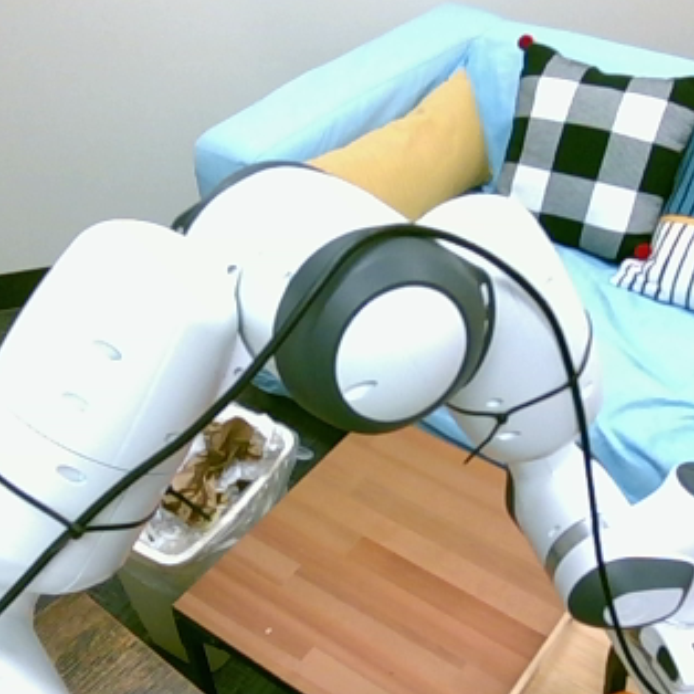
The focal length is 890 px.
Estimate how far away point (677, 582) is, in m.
0.74
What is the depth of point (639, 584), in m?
0.73
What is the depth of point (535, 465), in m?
0.59
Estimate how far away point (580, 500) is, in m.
0.79
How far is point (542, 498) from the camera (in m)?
0.80
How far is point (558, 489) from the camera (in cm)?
79.8
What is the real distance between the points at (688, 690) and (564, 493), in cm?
21.6
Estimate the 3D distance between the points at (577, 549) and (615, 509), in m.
0.05
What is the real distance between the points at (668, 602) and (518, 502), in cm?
15.7
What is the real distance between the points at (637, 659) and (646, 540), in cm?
22.1
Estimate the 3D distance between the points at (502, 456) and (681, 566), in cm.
24.6
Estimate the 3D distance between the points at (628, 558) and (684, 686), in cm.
16.0
